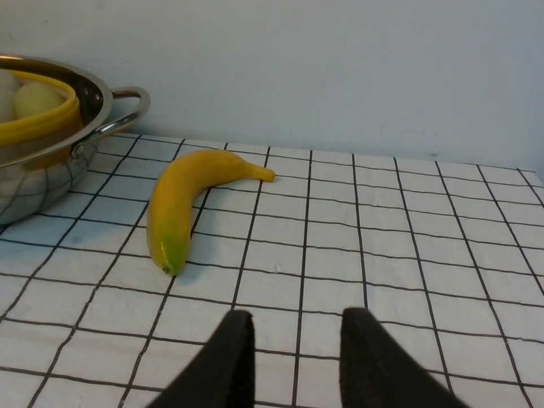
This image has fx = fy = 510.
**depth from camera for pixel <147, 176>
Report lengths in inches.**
20.3 in

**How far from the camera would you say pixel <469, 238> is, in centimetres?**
46.4 cm

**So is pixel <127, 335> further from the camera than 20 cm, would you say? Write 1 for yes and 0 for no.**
1

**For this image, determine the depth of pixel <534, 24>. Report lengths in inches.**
20.2 in

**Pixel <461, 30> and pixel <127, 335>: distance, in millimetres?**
428 mm

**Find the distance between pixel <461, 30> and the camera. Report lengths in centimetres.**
52.0 cm

